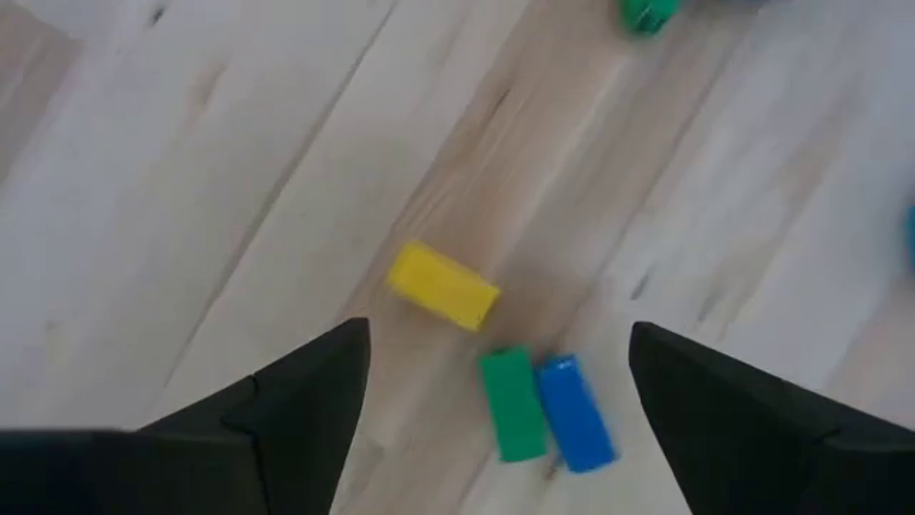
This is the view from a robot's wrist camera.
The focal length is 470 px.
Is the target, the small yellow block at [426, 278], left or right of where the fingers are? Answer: Left
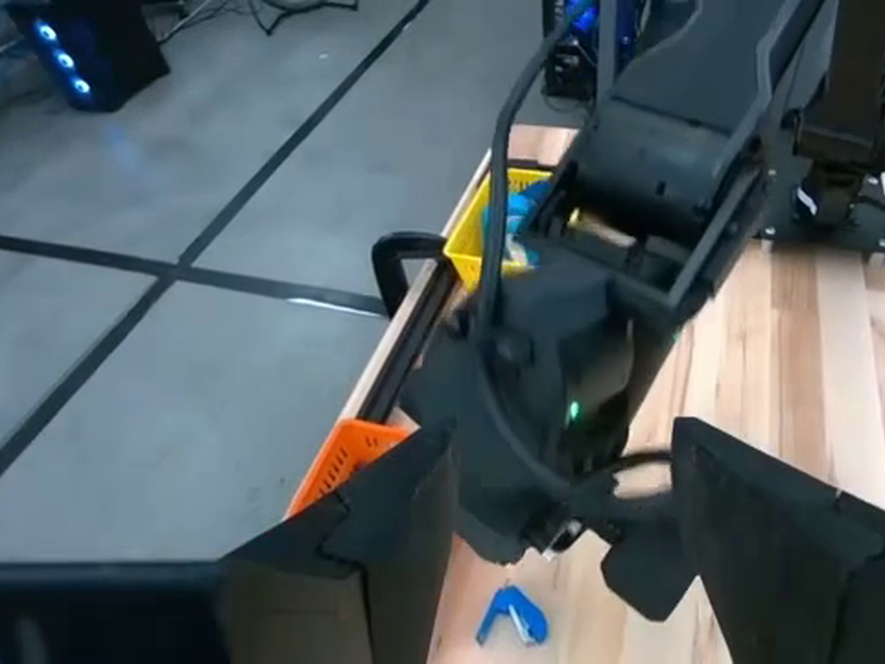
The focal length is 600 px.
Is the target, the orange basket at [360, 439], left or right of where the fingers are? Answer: Left
